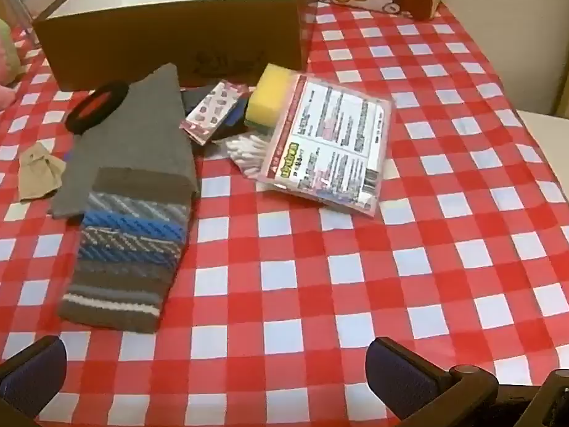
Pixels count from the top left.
(1) To line the beige sock located at (38, 171) up vertically with the printed packet located at (331, 143) in the picture, must the beige sock located at (38, 171) slide to the right?
Solution: yes
(2) Tap the beige sock located at (38, 171) on its side farthest from the printed packet located at (331, 143). Does it scoot left or right as the camera sees it?
Solution: right
(3) Pulling the grey cloth located at (133, 139) toward the side edge of the photo it's closest to: left or right?
Solution: left
